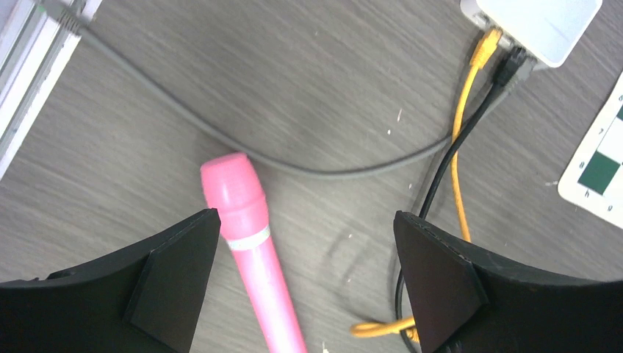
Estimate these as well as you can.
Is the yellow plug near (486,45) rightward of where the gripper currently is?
yep
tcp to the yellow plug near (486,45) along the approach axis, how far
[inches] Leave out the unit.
6.9
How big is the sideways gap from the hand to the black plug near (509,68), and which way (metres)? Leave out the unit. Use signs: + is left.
-0.178
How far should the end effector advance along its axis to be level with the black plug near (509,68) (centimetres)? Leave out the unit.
16.8
